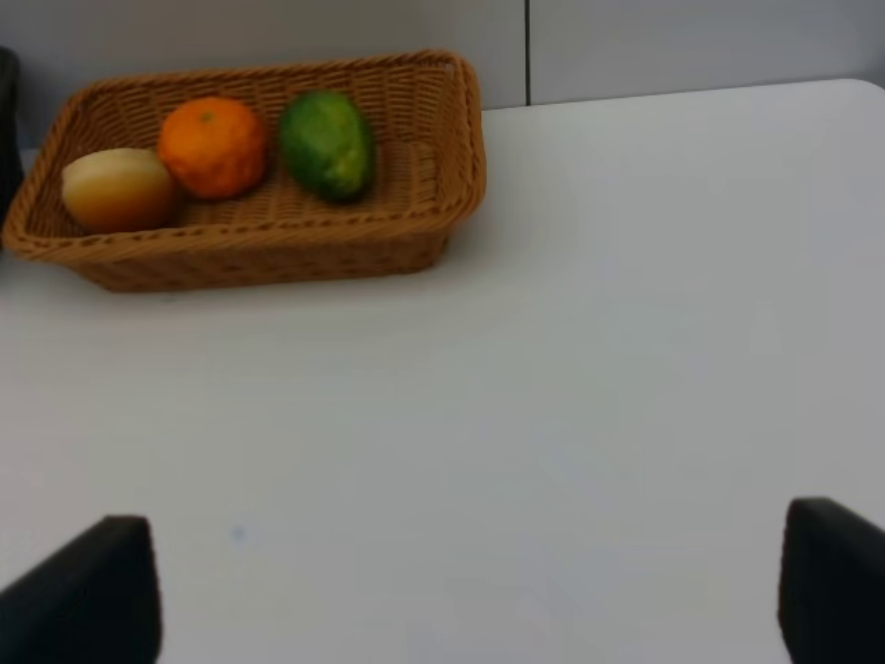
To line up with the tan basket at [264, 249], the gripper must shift left.
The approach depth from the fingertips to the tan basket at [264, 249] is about 37.5 cm.
